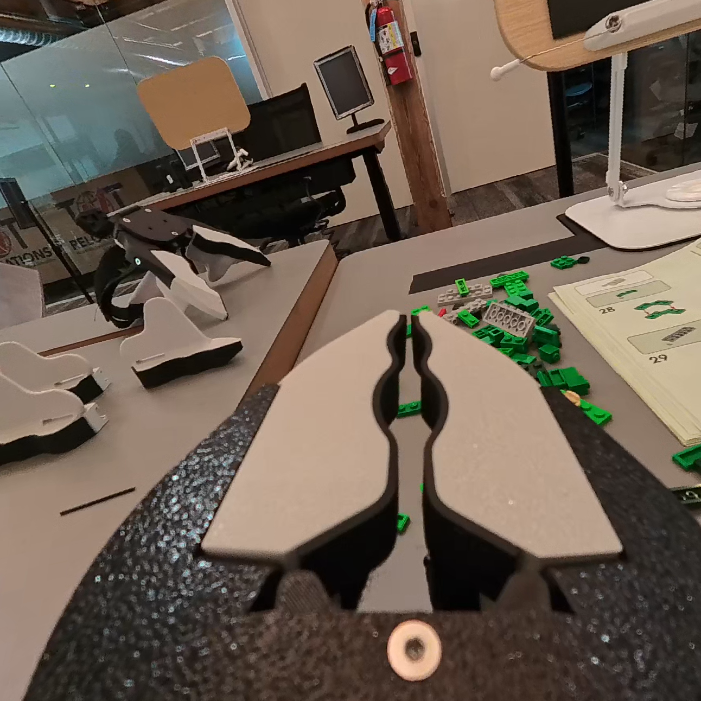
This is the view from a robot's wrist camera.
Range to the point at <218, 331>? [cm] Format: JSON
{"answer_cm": 40.7}
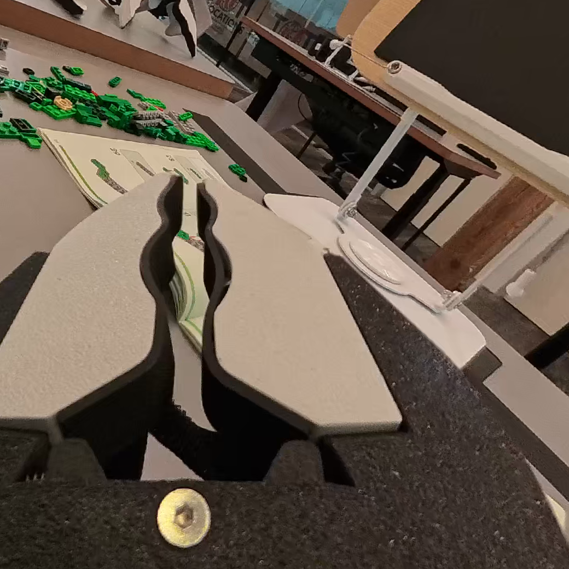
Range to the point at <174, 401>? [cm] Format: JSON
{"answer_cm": 20.0}
